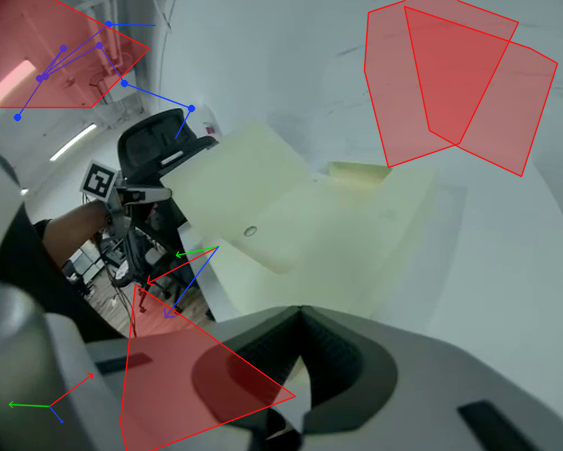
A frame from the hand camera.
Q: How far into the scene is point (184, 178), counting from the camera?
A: Approximately 15.2 inches
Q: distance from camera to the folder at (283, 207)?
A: Approximately 14.8 inches
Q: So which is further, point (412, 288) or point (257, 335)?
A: Point (412, 288)
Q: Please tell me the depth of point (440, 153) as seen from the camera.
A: Approximately 11.3 inches
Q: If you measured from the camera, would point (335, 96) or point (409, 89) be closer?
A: Point (409, 89)
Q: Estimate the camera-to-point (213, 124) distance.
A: Approximately 49.7 inches
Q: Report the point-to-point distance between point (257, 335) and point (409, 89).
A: Approximately 22.2 inches
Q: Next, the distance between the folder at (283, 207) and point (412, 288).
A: Approximately 11.6 inches
